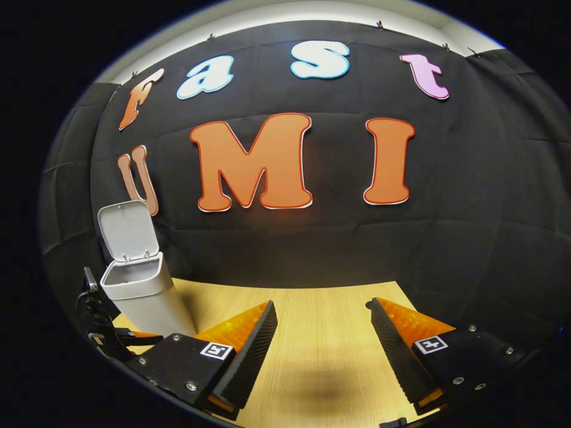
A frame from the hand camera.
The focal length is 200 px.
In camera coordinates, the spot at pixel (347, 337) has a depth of 44.9 centimeters.
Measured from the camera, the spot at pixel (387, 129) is 49.9 centimeters away.
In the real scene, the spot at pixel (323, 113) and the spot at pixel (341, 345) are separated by 79.7 centimeters, point to point.
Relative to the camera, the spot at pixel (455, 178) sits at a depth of 51.3 centimeters.
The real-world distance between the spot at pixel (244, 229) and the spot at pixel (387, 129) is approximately 60.9 centimeters.
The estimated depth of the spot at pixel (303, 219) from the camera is 61.9 centimeters.
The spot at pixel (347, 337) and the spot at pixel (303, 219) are 45.9 centimeters apart.
